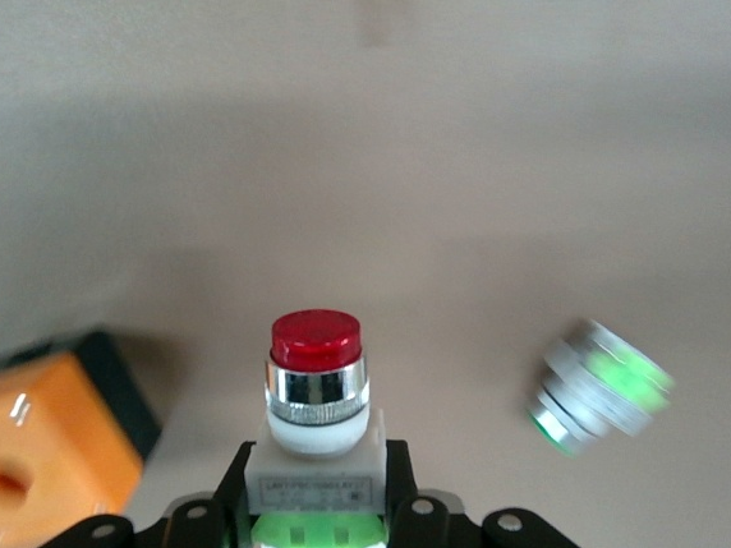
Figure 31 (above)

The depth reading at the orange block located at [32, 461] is 21 cm.
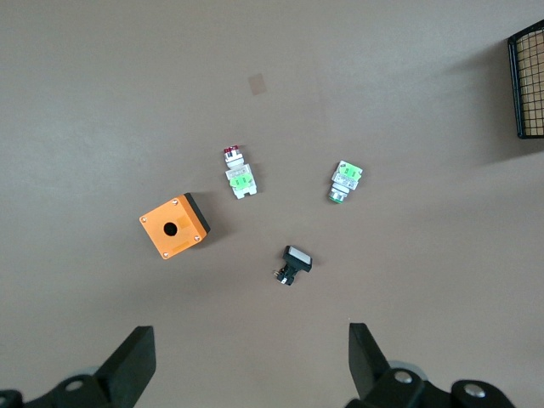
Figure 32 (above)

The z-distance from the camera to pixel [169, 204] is 50 cm.
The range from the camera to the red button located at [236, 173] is 52 cm.
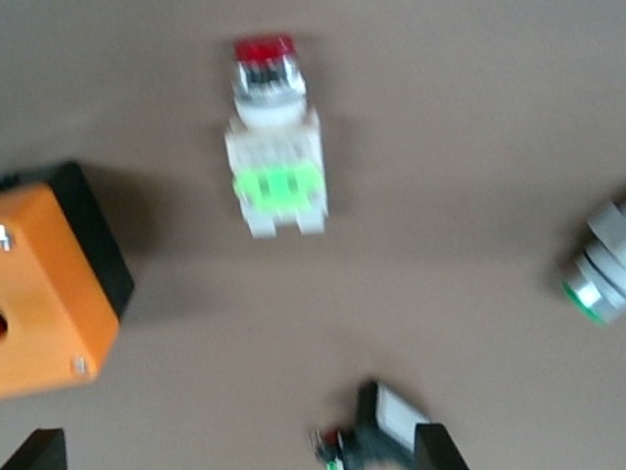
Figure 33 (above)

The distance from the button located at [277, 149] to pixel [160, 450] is 22 cm.
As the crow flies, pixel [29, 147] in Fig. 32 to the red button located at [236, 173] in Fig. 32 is 36 cm.
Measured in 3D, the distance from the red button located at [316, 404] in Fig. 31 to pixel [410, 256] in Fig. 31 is 13 cm.
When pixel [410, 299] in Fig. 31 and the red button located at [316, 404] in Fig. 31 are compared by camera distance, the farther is pixel [410, 299] in Fig. 31.
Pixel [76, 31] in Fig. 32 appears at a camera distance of 51 cm.
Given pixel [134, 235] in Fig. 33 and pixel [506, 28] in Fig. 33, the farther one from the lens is pixel [134, 235] in Fig. 33.
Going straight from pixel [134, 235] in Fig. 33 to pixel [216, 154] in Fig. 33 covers 6 cm.
